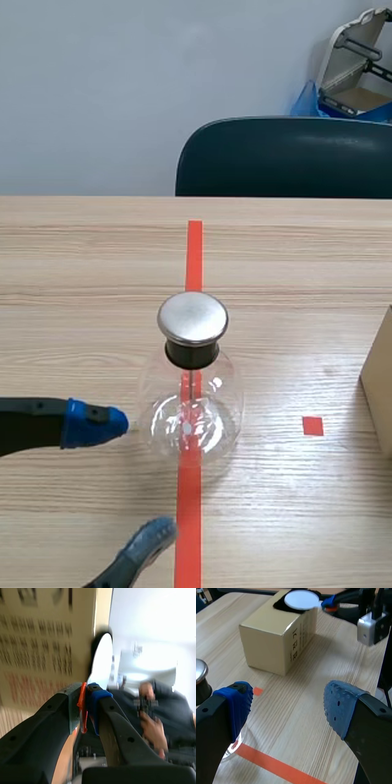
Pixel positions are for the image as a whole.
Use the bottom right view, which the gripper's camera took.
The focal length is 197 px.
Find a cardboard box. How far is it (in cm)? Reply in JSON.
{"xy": [278, 638], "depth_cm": 34.8}
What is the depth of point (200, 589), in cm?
185.1
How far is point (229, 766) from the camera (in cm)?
29.3
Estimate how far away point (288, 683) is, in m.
0.398
